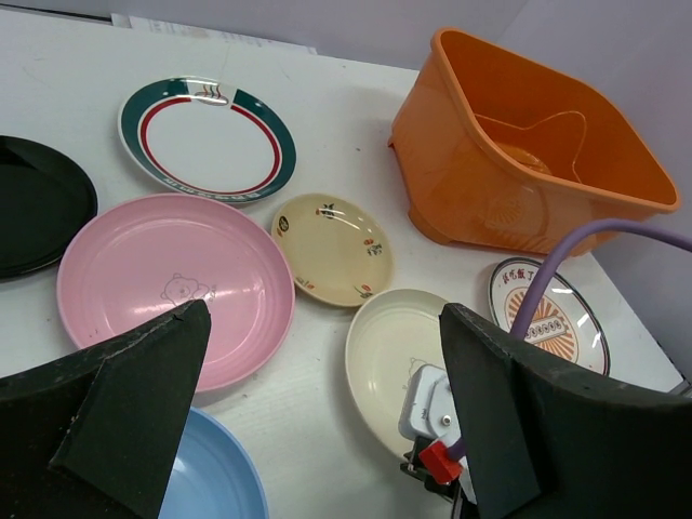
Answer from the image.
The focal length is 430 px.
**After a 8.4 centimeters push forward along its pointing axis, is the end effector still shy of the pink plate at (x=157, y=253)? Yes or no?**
yes

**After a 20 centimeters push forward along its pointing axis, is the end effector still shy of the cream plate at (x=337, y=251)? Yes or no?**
yes

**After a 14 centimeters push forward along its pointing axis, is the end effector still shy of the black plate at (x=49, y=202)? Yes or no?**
yes

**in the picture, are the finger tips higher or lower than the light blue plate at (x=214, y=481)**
higher

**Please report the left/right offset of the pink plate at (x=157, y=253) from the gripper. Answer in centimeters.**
left by 17.0

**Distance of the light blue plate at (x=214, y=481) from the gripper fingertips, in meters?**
0.241

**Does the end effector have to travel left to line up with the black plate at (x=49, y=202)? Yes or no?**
yes

